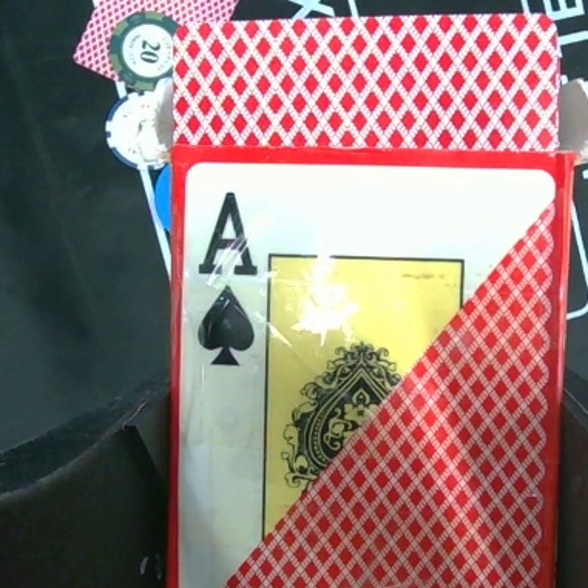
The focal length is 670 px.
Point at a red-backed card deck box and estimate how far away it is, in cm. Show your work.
Position in the image: (371, 165)
Edges: (174, 323), (563, 327)
Apparent size = sqrt((563 - 174)**2 + (327 - 323)**2) = 389 px
Real size ~ 6.2 cm
Distance from the camera = focal length * real size / apparent size = 670 * 6.2 / 389 = 10.7 cm
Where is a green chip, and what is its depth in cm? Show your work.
Position in the image: (144, 34)
Edges: (139, 88), (145, 11)
Apparent size = sqrt((145 - 139)**2 + (88 - 11)**2) = 77 px
Real size ~ 3.9 cm
Distance from the camera = focal length * real size / apparent size = 670 * 3.9 / 77 = 33.9 cm
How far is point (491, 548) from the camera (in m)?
0.10
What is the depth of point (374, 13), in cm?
35.2
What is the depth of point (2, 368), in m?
0.34
